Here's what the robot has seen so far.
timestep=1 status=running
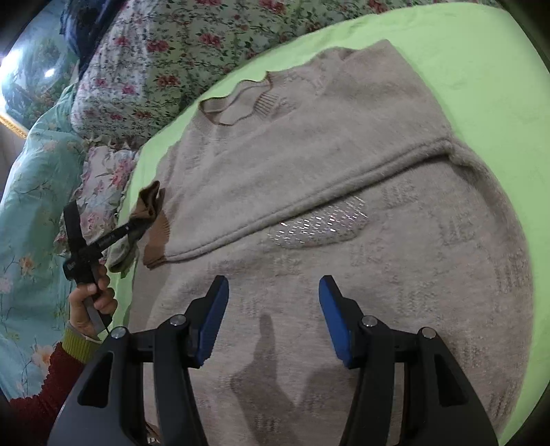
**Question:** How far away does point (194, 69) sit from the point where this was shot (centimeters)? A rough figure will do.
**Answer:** ~34 centimetres

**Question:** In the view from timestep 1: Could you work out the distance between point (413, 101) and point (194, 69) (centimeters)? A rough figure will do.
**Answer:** ~43 centimetres

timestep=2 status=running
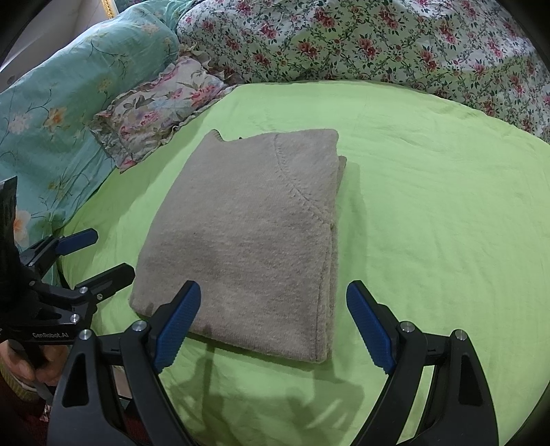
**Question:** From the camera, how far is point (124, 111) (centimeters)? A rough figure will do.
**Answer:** ~42 centimetres

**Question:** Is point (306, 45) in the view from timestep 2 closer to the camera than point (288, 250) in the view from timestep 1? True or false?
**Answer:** False

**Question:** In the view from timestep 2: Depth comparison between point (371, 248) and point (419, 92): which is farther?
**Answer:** Point (419, 92)

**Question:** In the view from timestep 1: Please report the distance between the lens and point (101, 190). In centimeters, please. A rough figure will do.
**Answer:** ~47 centimetres

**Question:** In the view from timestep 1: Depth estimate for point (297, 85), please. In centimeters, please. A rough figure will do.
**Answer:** ~23 centimetres

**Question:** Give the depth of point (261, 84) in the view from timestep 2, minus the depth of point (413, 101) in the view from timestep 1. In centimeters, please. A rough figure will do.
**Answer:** 36 centimetres

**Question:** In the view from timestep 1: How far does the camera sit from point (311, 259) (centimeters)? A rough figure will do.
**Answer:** ~16 centimetres

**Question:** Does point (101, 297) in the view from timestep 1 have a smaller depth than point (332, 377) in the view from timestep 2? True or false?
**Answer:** False

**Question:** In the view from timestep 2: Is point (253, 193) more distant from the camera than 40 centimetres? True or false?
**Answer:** False

